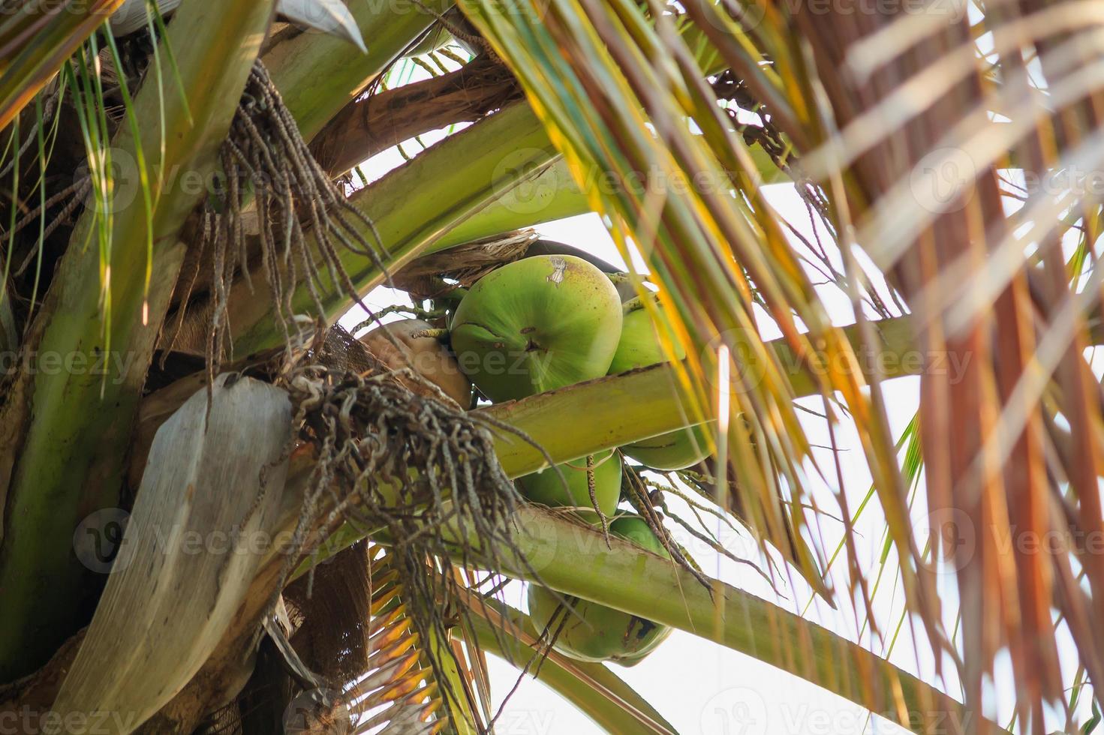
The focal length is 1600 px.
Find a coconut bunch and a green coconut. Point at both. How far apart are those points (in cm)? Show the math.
Coconut bunch: at (546, 357), depth ≈ 193.7 cm
Green coconut: at (536, 325), depth ≈ 192.9 cm
Difference across the image ≈ 3.9 cm
Depth difference = 193.7 - 192.9 = 0.8 cm
Total distance = √(difference across the image² + depth difference²) = √(3.9² + 0.8²) = 4.0 cm
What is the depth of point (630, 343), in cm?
199.9
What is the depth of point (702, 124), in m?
1.08
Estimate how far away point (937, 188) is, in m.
0.96
